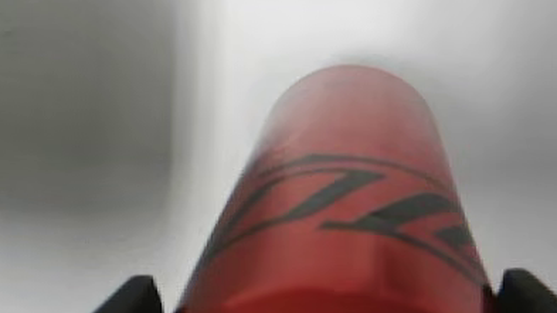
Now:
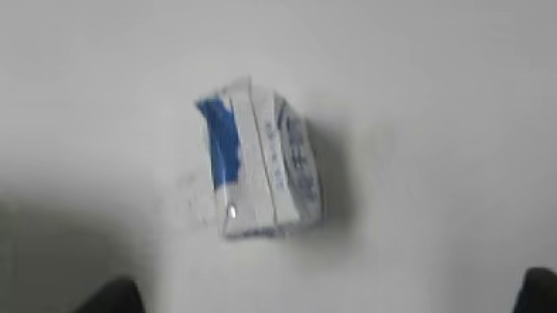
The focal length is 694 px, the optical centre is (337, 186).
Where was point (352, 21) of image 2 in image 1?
out of view
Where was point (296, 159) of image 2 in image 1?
out of view
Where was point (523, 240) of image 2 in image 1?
out of view
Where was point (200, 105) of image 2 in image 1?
out of view
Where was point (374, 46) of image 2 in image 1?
out of view
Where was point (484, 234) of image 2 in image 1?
out of view
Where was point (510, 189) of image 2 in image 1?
out of view
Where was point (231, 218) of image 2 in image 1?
out of view
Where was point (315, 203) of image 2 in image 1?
out of view
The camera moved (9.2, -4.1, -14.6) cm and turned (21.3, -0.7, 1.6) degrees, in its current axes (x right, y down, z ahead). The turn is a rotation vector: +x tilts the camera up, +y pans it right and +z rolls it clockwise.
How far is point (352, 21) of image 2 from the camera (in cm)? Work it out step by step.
Match in image 1: out of view, so can't triangulate
Depth by eye ≈ 39.8 cm
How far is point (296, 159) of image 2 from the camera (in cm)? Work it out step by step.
Match in image 1: out of view, so can't triangulate
Depth by eye ≈ 31.4 cm
